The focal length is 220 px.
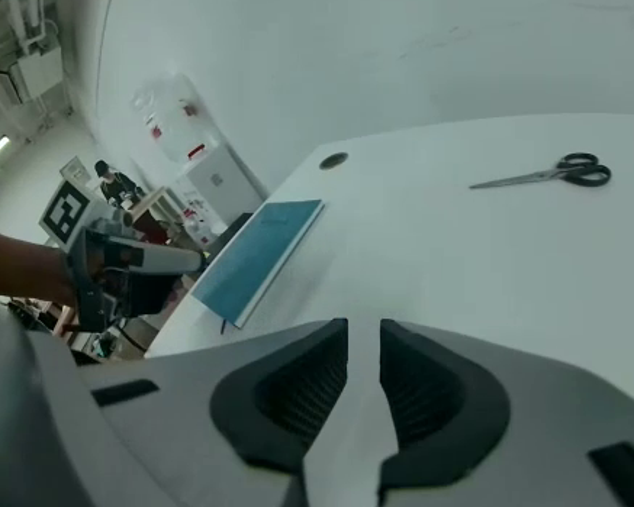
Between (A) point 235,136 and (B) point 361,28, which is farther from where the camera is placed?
(A) point 235,136

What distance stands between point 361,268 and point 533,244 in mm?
172

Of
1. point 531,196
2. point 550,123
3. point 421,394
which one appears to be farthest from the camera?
point 550,123

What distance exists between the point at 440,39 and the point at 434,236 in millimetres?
536

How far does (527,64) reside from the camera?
0.240 meters

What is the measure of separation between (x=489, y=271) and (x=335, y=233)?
0.185 meters

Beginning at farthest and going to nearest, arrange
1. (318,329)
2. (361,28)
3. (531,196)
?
(361,28)
(531,196)
(318,329)

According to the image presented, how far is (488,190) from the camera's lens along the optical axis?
0.201 m

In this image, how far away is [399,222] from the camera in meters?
0.244

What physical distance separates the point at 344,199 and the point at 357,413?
27.3cm

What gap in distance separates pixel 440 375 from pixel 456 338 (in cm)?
2.4

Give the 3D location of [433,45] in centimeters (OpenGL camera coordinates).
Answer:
(26.9, 51.0, -33.9)

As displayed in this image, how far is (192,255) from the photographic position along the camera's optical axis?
0.231m

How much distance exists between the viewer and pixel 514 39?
0.714 ft

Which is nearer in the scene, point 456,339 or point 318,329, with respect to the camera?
point 456,339

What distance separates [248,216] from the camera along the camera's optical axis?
3.896ft

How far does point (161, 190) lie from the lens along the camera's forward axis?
89.45 inches

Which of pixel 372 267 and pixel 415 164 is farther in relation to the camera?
pixel 415 164

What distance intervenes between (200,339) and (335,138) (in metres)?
0.730

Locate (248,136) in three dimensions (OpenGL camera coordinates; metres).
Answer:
(-0.354, 0.555, -0.982)

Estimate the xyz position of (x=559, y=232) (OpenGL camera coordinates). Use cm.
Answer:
(22.1, 0.8, -12.9)

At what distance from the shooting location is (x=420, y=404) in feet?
0.240

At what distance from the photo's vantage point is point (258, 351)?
7.5cm
